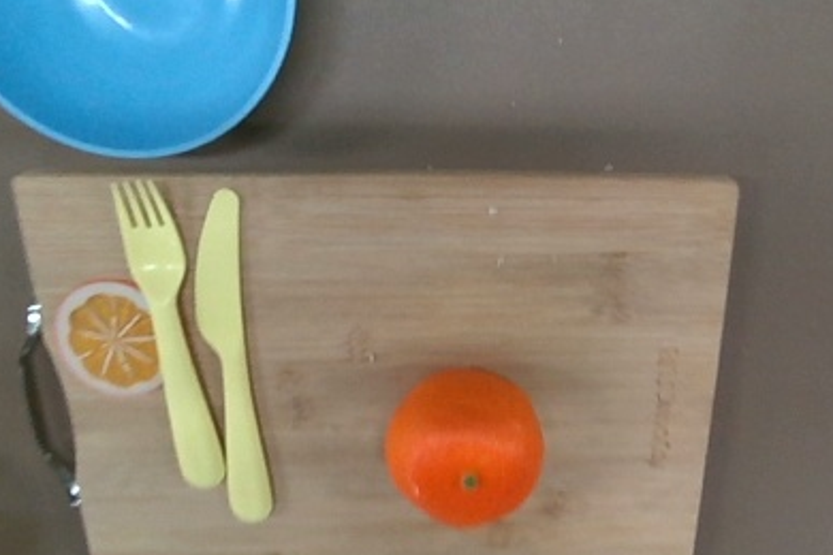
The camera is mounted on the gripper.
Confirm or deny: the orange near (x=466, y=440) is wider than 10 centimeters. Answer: no
